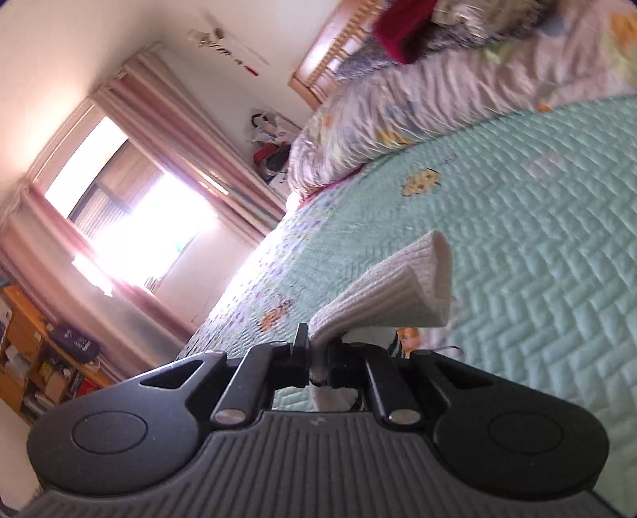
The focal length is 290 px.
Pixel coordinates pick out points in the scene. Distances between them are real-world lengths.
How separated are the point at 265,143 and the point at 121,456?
2.425 metres

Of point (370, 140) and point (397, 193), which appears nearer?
point (397, 193)

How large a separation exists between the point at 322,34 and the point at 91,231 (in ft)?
9.523

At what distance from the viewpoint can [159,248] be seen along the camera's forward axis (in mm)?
2595

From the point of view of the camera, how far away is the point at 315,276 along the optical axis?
58.8 cm

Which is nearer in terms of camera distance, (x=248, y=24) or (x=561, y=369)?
(x=561, y=369)

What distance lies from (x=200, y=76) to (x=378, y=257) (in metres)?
2.577

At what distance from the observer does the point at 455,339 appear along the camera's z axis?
0.221m

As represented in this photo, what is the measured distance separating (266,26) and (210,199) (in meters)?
1.375

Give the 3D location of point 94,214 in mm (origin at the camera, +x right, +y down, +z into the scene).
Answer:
(-2416, -486, 2501)

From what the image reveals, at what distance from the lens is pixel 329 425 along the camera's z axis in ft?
0.182

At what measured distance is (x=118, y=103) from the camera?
1.825 m

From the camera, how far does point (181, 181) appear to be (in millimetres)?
2132

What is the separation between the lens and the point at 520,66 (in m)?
0.275

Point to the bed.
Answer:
(537, 240)

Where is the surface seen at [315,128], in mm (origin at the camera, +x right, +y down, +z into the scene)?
(-15, -538, 1140)

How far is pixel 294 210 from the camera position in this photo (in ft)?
4.712
